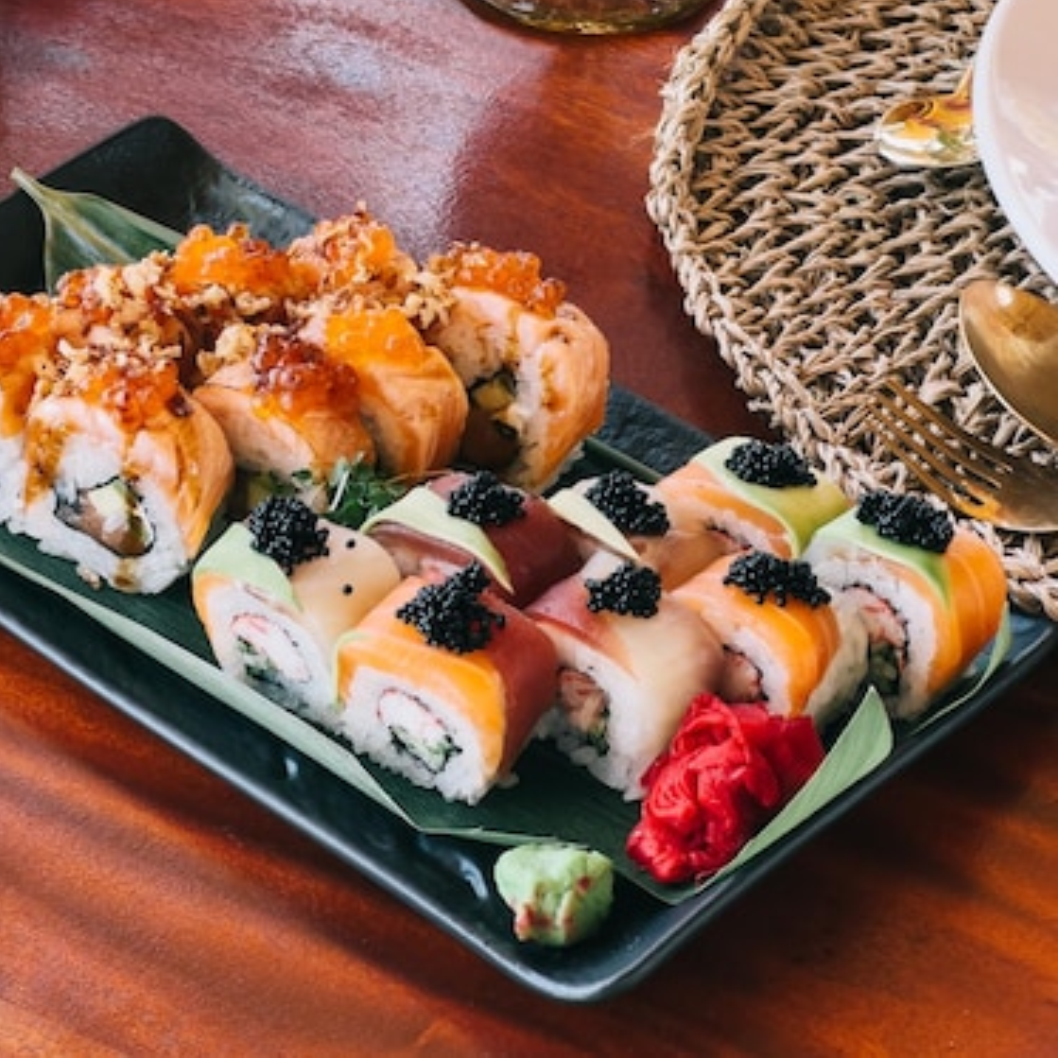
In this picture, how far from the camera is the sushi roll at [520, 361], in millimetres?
840
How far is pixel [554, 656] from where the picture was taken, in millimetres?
776
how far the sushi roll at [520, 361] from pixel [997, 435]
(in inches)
4.4
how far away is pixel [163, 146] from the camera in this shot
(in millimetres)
936
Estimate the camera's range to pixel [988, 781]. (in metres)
0.807
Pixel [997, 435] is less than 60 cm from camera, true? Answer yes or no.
no
